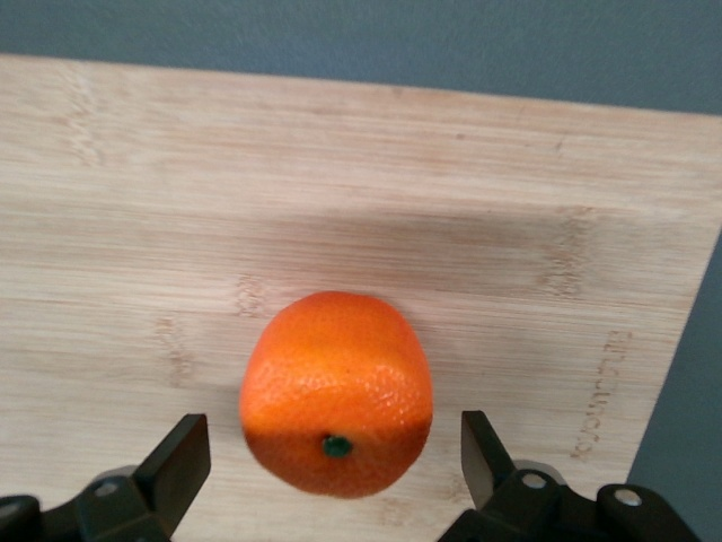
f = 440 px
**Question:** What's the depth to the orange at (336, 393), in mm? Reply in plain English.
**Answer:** The camera sees the orange at (336, 393) at a depth of 130 mm.

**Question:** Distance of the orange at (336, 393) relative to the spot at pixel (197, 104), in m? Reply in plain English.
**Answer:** Measured point to point, the spot at pixel (197, 104) and the orange at (336, 393) are 0.110 m apart.

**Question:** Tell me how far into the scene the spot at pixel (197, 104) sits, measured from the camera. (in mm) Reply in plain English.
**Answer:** Along the camera's viewing axis, the spot at pixel (197, 104) is 153 mm out.

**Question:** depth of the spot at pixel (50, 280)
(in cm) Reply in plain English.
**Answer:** In this image, the depth of the spot at pixel (50, 280) is roughly 17.6 cm.

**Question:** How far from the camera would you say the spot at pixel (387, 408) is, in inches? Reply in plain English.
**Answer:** The distance between the lens and the spot at pixel (387, 408) is 5.2 in.

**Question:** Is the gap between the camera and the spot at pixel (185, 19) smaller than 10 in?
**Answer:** Yes.

